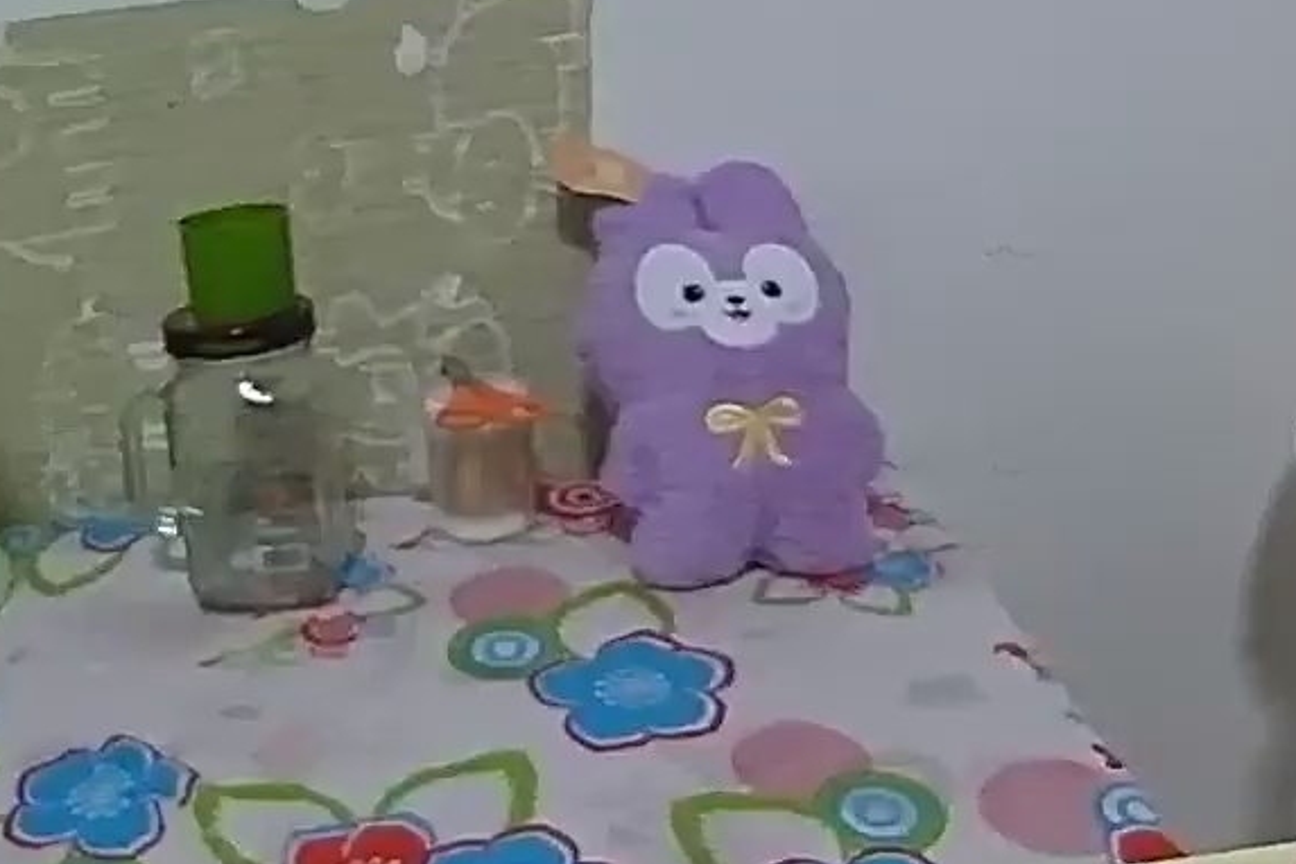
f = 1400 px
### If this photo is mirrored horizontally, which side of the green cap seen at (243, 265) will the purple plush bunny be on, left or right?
left

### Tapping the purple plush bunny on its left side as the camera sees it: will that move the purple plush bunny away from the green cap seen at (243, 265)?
yes

